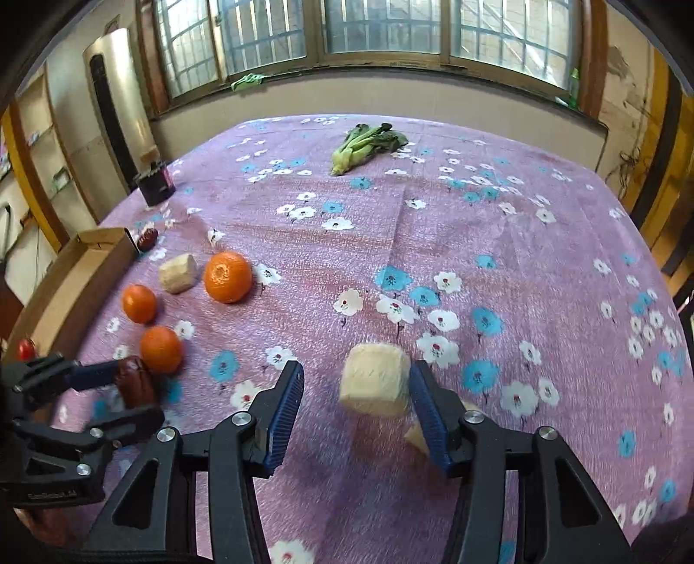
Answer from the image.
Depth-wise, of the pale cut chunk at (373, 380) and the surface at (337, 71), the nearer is the pale cut chunk at (373, 380).
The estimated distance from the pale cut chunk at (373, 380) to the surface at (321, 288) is 3 in.
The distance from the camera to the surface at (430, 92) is 33 in.
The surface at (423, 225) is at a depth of 9 in.
